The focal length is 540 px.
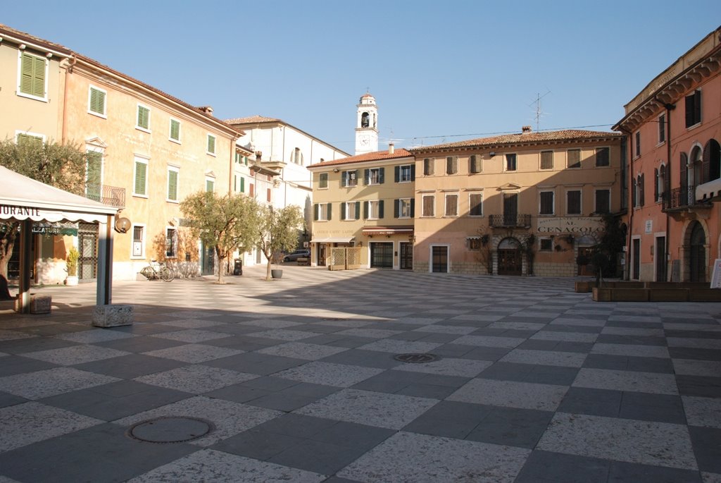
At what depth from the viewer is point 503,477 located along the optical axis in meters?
3.89

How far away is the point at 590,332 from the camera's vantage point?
1090cm

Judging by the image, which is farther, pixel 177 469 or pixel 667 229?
pixel 667 229

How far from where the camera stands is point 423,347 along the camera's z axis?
9266 millimetres

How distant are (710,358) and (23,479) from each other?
351 inches

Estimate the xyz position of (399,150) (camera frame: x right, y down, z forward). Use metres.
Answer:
(3.63, -8.43, 49.78)

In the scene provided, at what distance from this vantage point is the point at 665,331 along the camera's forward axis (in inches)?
433

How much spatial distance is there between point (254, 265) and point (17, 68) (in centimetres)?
2972

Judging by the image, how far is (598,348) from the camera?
9070mm

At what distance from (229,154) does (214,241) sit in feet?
37.3

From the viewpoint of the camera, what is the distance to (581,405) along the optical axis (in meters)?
5.77

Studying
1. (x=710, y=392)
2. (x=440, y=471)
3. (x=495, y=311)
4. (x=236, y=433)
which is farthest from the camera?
(x=495, y=311)

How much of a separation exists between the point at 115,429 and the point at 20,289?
381 inches

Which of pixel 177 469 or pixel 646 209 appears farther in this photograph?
pixel 646 209

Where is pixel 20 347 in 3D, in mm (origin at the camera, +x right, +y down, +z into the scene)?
(-5436, 1687, 8562)

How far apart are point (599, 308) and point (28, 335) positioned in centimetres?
1407

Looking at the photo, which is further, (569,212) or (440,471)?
(569,212)

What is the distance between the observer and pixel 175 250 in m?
30.9

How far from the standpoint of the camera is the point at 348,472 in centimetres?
399

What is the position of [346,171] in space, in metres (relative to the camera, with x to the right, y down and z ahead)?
(-1.27, -6.46, 49.72)

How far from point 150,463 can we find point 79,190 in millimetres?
17392

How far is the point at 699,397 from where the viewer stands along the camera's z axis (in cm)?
605

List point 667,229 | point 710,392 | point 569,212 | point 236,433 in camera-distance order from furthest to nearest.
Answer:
point 569,212 > point 667,229 > point 710,392 > point 236,433
